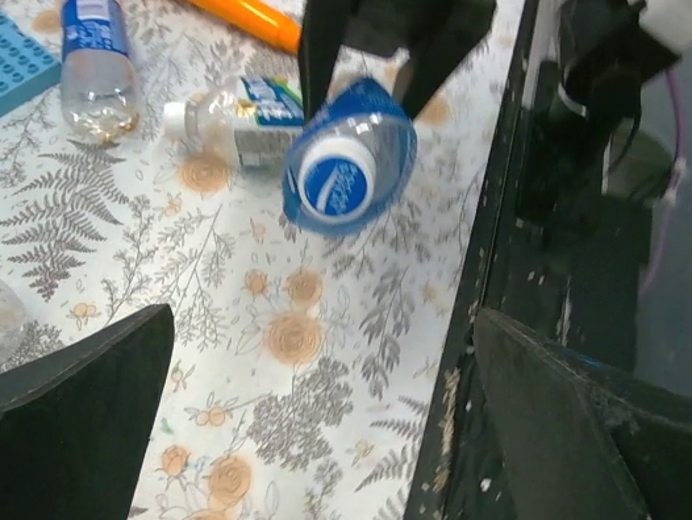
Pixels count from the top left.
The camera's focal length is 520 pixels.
the spot at 361,344 range from camera: 386 mm
straight-line distance the spot at 416,253 to the spot at 624,117: 193 mm
depth of the spot at 624,117: 406 mm
the spot at 45,453-the spot at 96,320 closer to camera: the spot at 45,453
farther one between the spot at 376,67 and the spot at 416,253: the spot at 376,67
the spot at 133,17 depth (from camera): 535 mm
true distance the spot at 376,67 to the spot at 133,17: 265 mm
